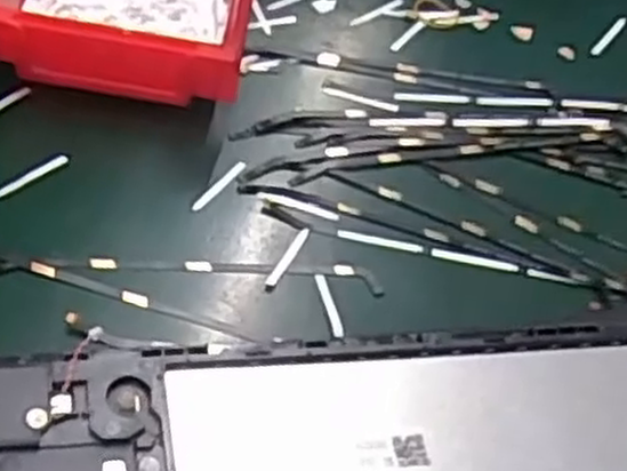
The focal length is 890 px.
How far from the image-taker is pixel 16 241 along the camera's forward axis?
304 mm

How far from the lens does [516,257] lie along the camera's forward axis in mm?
348

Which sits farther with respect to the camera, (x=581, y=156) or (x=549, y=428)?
(x=581, y=156)

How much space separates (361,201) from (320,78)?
0.068 metres

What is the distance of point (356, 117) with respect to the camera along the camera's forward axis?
378 millimetres

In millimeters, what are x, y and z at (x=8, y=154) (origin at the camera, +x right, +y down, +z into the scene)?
(-119, -31, 333)

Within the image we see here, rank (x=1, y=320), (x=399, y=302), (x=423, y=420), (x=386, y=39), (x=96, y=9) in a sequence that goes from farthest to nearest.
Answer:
(x=386, y=39) > (x=96, y=9) > (x=399, y=302) > (x=1, y=320) > (x=423, y=420)

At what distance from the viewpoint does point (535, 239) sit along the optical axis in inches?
13.97

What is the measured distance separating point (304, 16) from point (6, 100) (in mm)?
142

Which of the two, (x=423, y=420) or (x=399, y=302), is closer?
(x=423, y=420)

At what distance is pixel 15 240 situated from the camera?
305mm

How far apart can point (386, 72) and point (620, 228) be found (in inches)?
4.52

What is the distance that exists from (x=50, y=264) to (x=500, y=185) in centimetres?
18.0

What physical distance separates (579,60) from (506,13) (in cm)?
3.9

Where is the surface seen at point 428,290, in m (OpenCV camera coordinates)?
(0.040, 0.021, 0.331)

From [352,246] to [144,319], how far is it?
0.085 meters

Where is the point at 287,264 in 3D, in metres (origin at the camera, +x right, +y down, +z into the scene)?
(-0.011, 0.011, 0.324)

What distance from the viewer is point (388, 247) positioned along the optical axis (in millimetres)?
341

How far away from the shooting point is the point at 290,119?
37.2 centimetres

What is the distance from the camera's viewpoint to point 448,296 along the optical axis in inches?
13.05

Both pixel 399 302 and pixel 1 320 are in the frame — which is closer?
pixel 1 320

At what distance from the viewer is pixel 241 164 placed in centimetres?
35.1

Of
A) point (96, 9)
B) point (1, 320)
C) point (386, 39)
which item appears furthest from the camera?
point (386, 39)
